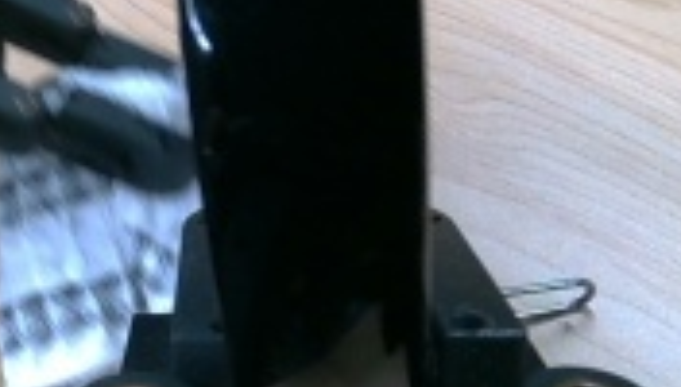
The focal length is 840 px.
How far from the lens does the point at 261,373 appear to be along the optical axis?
0.069 meters

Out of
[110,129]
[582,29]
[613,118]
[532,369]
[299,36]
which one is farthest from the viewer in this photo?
[582,29]

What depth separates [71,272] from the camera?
228 millimetres

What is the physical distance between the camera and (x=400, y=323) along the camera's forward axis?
0.220 feet

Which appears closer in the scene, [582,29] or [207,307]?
[207,307]

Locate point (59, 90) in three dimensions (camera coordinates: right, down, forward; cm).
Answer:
(-7.2, -2.6, 20.8)

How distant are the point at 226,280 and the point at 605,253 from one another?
212mm

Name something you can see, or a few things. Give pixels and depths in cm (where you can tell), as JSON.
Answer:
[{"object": "thin wire clip", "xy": [547, 299]}, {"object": "plate", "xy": [296, 32], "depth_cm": 5.6}]

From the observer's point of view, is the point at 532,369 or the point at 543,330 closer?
the point at 532,369

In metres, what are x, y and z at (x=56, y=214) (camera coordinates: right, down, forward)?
(-0.081, 0.006, 0.233)

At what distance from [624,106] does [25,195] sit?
0.195 meters

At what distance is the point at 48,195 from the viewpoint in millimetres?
235

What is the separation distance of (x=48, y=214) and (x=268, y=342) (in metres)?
0.184

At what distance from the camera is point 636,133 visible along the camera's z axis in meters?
0.283

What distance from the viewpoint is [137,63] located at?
0.222 m

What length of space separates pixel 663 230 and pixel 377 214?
0.217 m

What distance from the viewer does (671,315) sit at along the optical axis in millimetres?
242

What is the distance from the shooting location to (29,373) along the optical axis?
0.732ft
